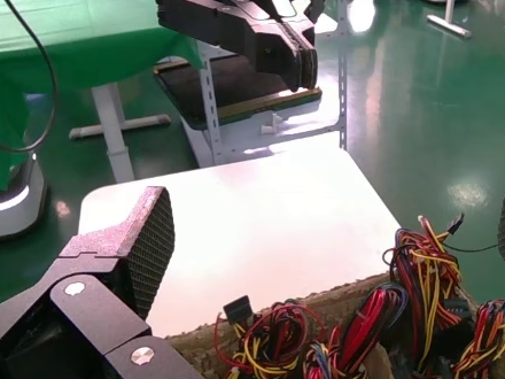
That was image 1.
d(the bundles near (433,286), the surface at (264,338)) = 0.15 m
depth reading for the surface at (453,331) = 0.40 m
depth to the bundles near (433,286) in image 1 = 0.42 m
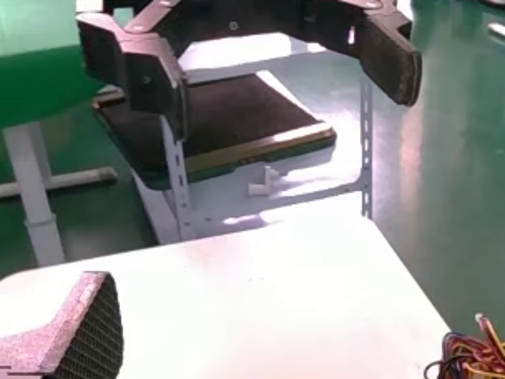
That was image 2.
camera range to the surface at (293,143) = 1.71 m
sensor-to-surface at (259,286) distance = 1.00 m
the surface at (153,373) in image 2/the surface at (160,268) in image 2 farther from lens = the surface at (160,268) in image 2
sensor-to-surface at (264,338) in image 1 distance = 0.42 m
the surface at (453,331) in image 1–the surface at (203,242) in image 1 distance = 0.57 m
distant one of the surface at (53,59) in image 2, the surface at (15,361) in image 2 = the surface at (53,59) in image 2
